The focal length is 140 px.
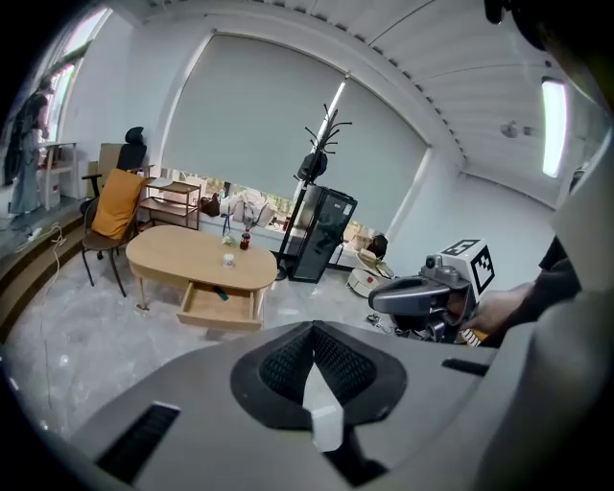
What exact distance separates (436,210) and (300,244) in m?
2.62

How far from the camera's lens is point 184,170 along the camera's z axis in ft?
4.24

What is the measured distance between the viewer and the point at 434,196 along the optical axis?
199.8 cm

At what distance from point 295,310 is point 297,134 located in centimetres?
190.2

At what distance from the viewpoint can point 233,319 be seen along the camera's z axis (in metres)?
0.58

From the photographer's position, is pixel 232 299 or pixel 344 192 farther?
pixel 344 192

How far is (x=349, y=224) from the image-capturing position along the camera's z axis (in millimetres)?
2194

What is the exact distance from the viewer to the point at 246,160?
1.44 meters

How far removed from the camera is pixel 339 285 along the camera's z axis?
75.40 inches

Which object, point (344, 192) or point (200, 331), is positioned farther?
point (344, 192)

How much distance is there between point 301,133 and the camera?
56.31 inches

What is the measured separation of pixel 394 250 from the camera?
7.629ft

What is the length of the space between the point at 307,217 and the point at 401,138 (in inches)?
75.33

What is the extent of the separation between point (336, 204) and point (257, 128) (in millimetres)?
1240

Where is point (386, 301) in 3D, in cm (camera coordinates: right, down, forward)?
(9.8, 7.0, 16.5)

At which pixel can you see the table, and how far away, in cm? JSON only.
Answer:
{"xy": [183, 258], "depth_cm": 68.4}

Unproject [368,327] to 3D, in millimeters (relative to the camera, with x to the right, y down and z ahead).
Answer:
(648, 872, 1381)

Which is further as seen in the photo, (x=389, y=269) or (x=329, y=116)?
(x=389, y=269)
